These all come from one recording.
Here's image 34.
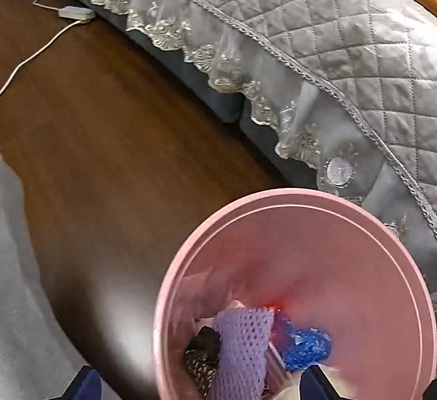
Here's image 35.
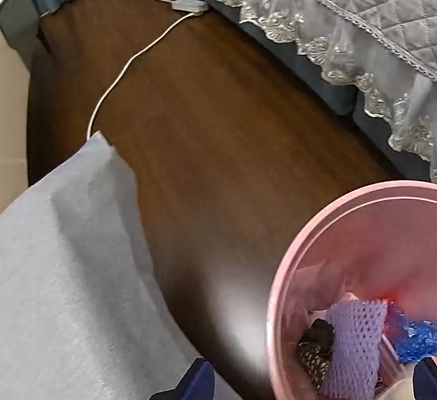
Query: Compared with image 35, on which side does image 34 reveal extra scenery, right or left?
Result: right
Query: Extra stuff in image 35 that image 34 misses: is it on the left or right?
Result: left
